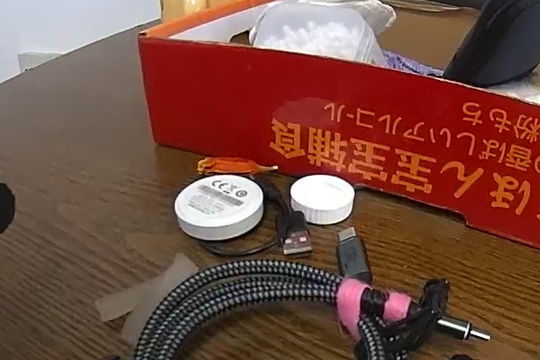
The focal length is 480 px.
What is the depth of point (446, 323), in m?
0.154
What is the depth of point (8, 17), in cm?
107.4
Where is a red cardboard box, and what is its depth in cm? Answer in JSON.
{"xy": [417, 162], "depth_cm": 21.4}
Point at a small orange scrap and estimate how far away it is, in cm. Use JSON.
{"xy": [223, 167], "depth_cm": 24.7}
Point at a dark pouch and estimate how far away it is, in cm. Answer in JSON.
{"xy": [521, 29], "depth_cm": 20.1}
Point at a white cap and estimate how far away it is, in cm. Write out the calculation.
Location: (321, 199)
Opposite edges: (290, 200), (354, 200)
Span in pixels = 354 − 290 = 64 px
Real span ≈ 3.0 cm
Depth = focal length × real span ÷ span in pixels = 480 × 3.0 ÷ 64 = 22.5 cm
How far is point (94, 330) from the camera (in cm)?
17.2
